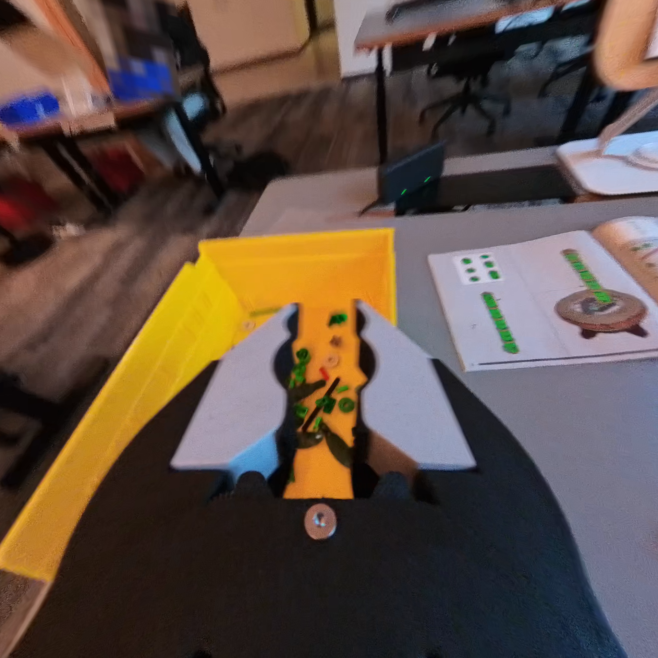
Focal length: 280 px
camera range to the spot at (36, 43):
1.4m
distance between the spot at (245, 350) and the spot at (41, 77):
6.5m
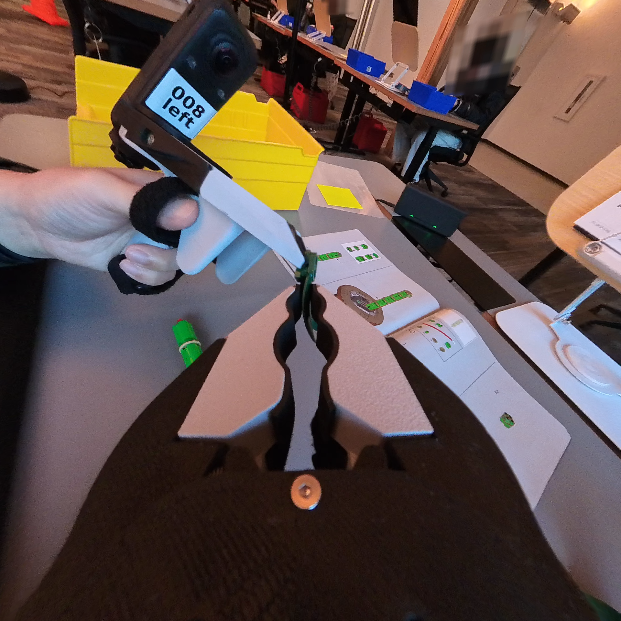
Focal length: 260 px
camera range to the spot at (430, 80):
2.7m
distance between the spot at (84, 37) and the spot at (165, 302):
1.9m
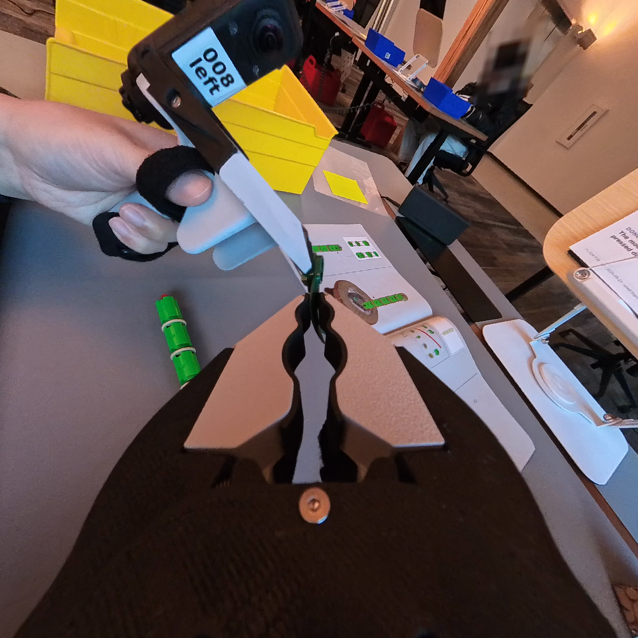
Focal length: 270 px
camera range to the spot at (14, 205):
0.2m
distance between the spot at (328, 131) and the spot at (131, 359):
0.4m
